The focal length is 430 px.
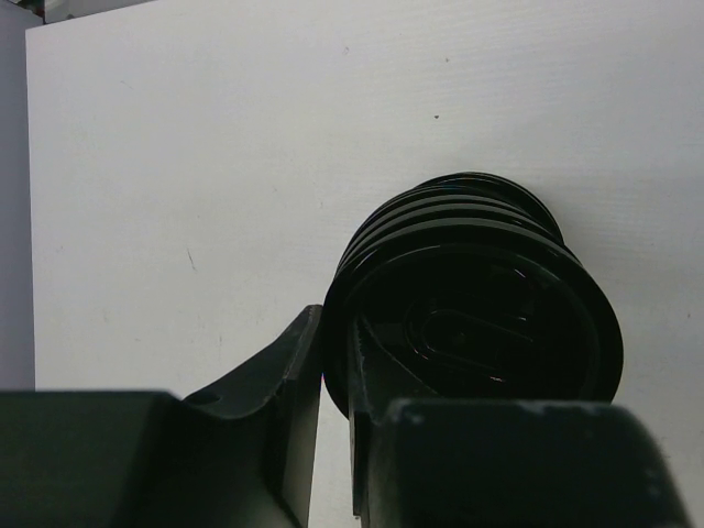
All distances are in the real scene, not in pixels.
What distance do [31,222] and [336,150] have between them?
31.6cm

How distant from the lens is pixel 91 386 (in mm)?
373

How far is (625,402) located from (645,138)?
127mm

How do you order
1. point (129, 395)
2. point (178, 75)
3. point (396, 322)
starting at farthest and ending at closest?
point (178, 75)
point (396, 322)
point (129, 395)

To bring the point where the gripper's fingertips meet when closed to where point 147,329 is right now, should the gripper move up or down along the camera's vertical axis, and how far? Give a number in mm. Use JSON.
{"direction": "down", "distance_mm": 31}

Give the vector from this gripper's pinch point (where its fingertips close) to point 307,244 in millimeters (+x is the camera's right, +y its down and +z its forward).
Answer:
(-22, -33, 128)

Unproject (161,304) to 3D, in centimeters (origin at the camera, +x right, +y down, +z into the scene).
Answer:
(-14.6, 2.7, 33.3)

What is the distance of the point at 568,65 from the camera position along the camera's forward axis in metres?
0.211

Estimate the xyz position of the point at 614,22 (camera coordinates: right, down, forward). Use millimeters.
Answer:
(125, -117, 202)

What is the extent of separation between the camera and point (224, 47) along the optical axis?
294 millimetres

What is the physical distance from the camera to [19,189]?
1.344ft

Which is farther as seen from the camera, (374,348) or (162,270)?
(162,270)

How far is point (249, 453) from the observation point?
49 mm

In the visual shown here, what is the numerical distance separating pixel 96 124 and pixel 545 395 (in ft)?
1.245

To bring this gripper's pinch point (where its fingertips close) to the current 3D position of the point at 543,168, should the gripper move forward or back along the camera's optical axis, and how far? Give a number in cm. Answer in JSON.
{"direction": "forward", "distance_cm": 6.9}

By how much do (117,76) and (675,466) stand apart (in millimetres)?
440

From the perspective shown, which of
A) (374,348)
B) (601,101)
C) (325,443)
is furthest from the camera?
(325,443)

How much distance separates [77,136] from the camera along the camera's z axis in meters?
0.361

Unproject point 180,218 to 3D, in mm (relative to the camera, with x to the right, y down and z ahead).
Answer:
(-125, -38, 319)

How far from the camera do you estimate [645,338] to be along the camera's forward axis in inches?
8.07

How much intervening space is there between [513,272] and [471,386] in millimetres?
42

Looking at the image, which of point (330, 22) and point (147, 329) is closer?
point (330, 22)

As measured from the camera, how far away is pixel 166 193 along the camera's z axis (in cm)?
32.4

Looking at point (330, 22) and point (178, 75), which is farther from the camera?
point (178, 75)

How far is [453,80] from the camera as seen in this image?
23.4cm

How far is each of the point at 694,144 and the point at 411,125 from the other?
0.437 feet

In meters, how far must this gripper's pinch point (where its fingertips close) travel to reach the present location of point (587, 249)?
0.141
